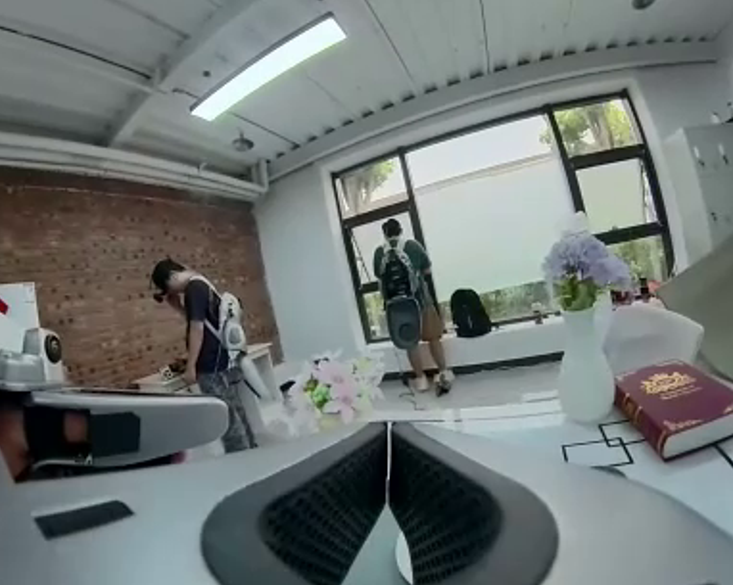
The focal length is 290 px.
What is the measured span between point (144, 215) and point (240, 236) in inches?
49.26

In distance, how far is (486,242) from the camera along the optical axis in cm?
291.1

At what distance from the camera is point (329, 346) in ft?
11.660

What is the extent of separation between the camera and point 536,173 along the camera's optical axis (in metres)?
2.596

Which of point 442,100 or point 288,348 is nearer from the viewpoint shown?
point 442,100

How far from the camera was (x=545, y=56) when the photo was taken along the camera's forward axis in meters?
2.009

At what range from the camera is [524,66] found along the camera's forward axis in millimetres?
2133

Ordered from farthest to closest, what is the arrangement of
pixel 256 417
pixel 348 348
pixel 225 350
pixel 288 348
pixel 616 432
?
pixel 288 348 → pixel 348 348 → pixel 256 417 → pixel 225 350 → pixel 616 432

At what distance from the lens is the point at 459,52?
2.008 m

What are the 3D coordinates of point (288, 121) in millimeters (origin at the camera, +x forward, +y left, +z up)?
(2739, 833, 1767)

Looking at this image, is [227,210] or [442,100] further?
[227,210]

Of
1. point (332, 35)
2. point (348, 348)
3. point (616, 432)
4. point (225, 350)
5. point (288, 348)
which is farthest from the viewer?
point (288, 348)

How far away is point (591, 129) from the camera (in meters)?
2.263

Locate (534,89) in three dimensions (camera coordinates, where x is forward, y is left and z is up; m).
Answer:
(2.220, -1.615, 2.016)

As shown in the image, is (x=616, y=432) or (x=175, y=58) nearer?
(x=616, y=432)

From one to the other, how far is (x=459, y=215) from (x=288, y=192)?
2129mm

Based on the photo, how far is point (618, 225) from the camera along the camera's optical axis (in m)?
2.303

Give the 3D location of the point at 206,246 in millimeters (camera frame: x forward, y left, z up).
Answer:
(3114, 1834, 517)

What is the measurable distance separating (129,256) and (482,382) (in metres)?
3.505

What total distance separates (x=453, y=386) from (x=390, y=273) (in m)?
1.255

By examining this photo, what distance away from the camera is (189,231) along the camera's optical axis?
9.642 feet

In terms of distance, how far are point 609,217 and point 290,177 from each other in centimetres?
371.1

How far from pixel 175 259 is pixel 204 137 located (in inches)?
50.79
